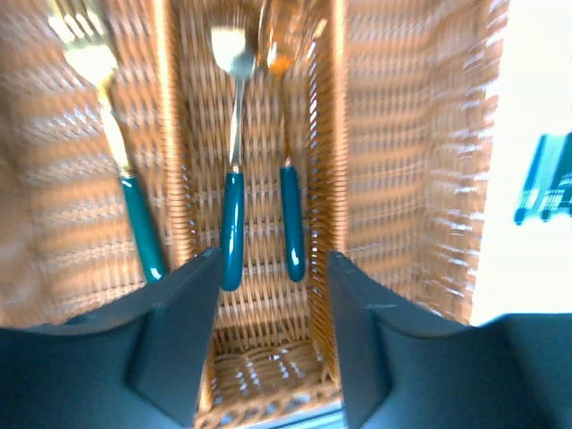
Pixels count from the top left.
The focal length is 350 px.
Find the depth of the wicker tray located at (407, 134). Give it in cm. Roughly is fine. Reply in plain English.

The wicker tray located at (407, 134) appears at a camera distance of 25cm.

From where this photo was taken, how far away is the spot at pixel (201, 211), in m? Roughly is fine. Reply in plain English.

The z-distance from the camera to the spot at pixel (201, 211) is 0.23m.

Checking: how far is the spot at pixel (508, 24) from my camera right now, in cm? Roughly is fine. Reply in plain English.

The spot at pixel (508, 24) appears at a camera distance of 19cm.

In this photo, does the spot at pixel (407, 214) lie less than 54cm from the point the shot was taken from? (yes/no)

Yes.

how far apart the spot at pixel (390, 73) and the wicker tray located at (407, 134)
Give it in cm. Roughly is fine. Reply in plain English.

The distance from the spot at pixel (390, 73) to the wicker tray located at (407, 134) is 4cm.

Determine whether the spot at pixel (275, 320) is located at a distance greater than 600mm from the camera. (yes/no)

No.

